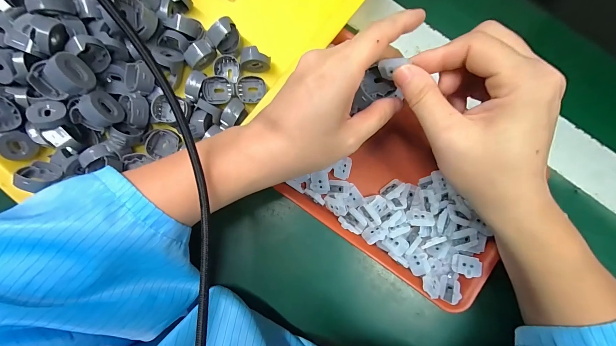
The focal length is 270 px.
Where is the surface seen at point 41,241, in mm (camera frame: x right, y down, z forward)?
(-154, 40, 153)

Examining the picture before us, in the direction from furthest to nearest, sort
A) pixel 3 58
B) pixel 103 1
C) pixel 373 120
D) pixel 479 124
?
pixel 3 58, pixel 373 120, pixel 479 124, pixel 103 1

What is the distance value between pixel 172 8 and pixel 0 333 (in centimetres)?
26.6

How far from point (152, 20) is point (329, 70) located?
18.2 cm

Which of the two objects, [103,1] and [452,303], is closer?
[103,1]

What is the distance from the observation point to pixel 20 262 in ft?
0.506

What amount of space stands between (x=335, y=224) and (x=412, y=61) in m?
0.137

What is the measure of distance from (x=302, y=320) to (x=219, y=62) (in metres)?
0.254

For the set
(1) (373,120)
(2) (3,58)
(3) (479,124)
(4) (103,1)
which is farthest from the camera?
(2) (3,58)

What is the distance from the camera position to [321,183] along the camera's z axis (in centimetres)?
24.0

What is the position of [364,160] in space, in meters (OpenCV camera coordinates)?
(0.053, -0.012, 0.249)

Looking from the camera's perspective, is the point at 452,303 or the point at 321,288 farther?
the point at 321,288

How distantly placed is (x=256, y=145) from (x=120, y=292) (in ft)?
0.467

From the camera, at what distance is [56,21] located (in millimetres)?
204

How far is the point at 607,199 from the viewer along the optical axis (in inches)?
9.89

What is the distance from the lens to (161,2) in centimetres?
24.5

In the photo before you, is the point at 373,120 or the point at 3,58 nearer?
the point at 373,120

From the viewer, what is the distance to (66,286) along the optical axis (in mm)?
164

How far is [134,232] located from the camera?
16.3 cm

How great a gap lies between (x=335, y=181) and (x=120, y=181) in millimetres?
163

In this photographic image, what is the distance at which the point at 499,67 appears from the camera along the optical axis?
0.453ft

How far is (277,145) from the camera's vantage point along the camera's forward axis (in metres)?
0.164

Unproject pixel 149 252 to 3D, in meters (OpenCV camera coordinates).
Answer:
(-0.102, 0.051, 0.171)
